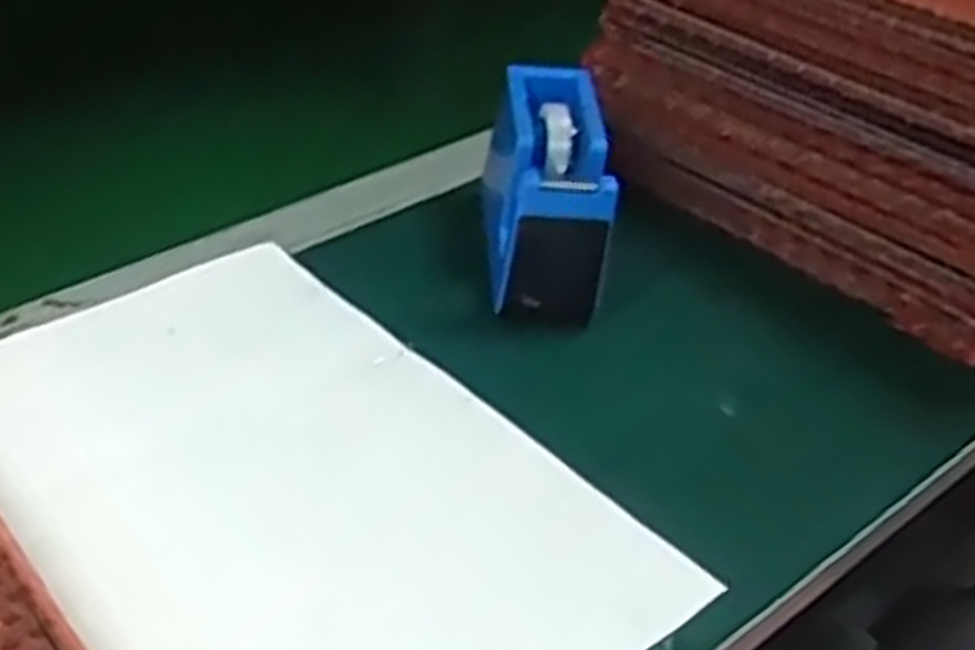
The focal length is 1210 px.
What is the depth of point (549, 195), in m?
0.581
